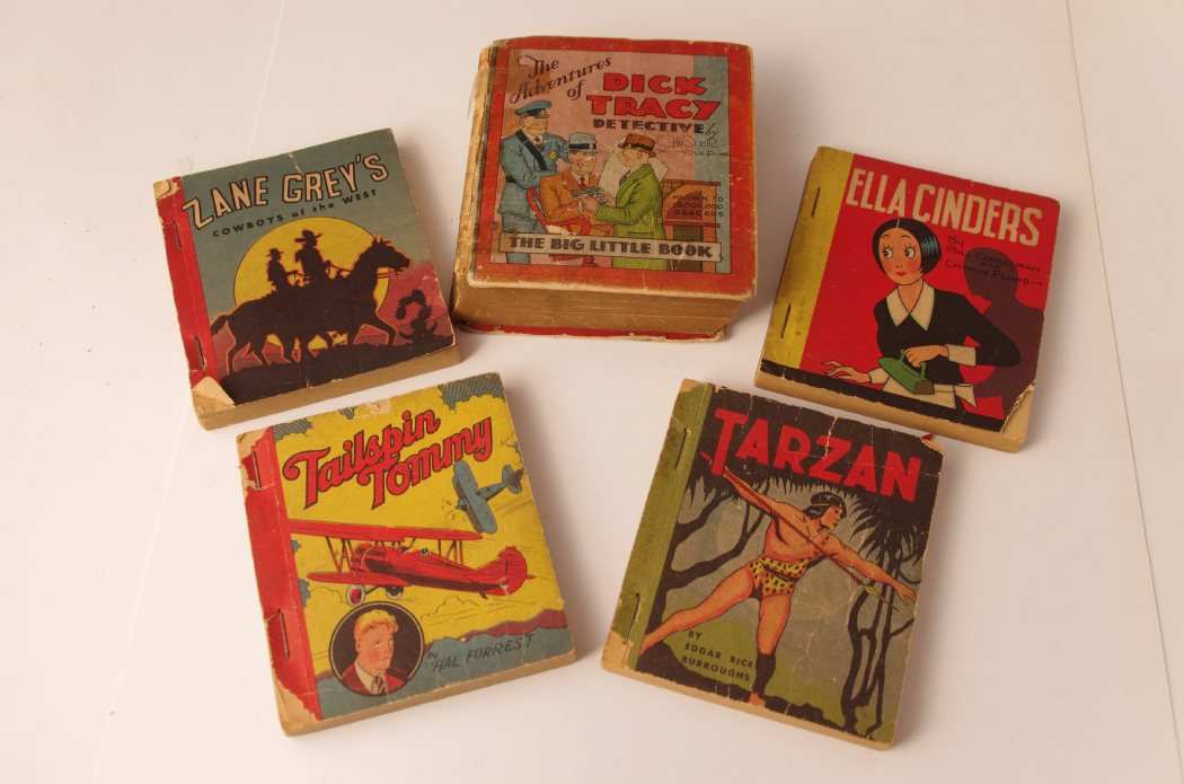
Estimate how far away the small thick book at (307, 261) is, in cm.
43.2
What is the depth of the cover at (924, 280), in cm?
42.9
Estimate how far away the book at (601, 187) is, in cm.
43.9
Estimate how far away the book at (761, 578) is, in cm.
38.5
